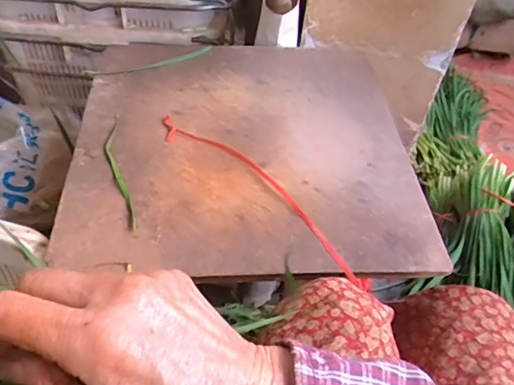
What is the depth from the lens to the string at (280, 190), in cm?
56.2
